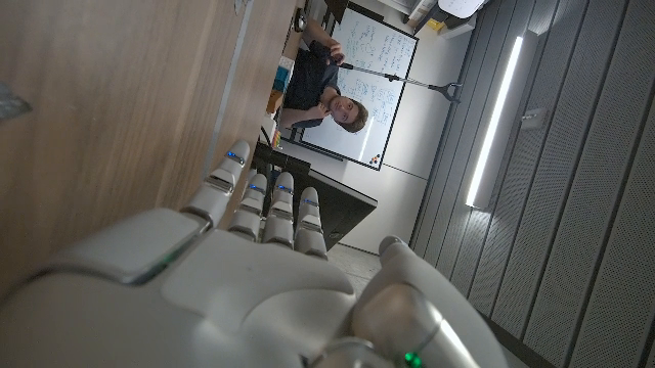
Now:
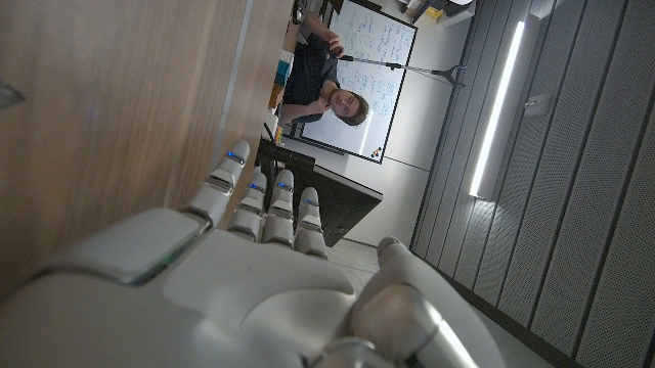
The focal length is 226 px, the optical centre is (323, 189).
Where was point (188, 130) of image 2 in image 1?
[183, 134]
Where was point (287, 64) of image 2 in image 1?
[286, 71]
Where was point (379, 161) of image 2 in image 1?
[377, 167]
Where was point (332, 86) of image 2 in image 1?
[332, 92]
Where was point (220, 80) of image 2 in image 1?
[216, 87]
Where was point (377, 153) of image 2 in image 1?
[375, 160]
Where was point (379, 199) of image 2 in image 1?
[374, 206]
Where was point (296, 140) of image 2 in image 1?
[295, 144]
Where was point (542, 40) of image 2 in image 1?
[540, 54]
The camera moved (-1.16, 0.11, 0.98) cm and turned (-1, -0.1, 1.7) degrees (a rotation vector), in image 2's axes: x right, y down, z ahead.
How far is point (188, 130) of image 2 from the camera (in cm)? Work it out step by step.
Match in image 1: (183, 134)
Lens distortion: small
Without the rotation = (183, 134) rotated by (1, 0.1, -1.7) degrees = (181, 134)
Parallax in x = 181 - 188 = -7 px, too small to triangulate
Depth by eye ≈ 18.5 cm
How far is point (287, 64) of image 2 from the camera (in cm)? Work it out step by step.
Match in image 1: (286, 71)
Lens distortion: small, but non-square pixels can throw off triangulation
Depth by eye ≈ 73.5 cm
